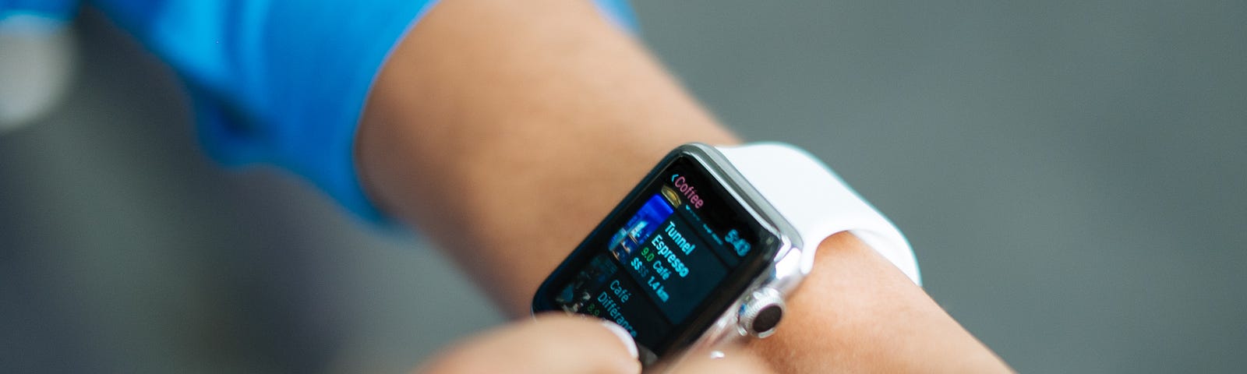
(1) I want to know how far the smartwatch at (x=712, y=248) is from the watch face bezel at (x=735, y=276).
Solution: About 0.008 metres
(2) Tell me the distance from the viewpoint to the white silicone watch band.
Solution: About 0.221 metres
(3) From the camera, how far is point (x=338, y=56)?
Solution: About 0.251 metres
(4) I'm wondering how far the white silicone watch band at (x=818, y=202) is from the silver watch case at (x=770, y=276).
Solution: About 0.020 metres
(5) I want to know how far point (x=508, y=79) is from the watch screen at (x=664, y=259).
Solution: About 0.056 metres
(6) Camera distance of point (x=637, y=87)?
Solution: About 0.253 metres
(7) The watch face bezel is how far from the camera?
Solution: About 0.210 metres
